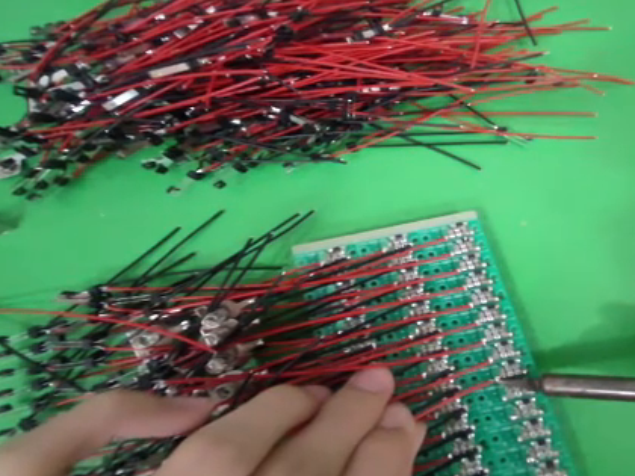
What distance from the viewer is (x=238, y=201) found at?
20.2cm

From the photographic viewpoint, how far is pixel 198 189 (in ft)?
0.67

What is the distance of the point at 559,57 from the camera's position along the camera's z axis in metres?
0.18

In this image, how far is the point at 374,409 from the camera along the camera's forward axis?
0.15 metres

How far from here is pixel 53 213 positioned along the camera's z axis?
0.22 meters

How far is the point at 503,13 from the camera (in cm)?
19.0

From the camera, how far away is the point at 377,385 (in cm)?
15.9

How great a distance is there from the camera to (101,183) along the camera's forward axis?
0.21 m

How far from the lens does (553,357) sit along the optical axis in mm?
168
